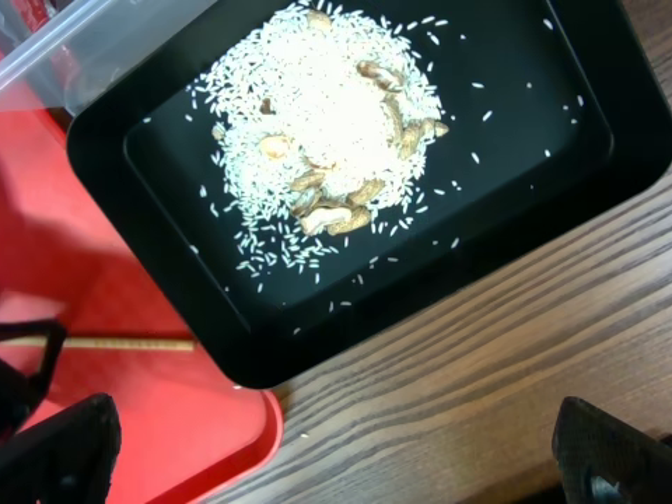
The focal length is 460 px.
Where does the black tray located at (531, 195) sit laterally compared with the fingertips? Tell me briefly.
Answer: Close to 0.112 metres right.
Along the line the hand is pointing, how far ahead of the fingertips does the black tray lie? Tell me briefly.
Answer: 0.181 metres forward.
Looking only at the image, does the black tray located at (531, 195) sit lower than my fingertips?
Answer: No.
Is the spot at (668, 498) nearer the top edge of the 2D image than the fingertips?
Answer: No.
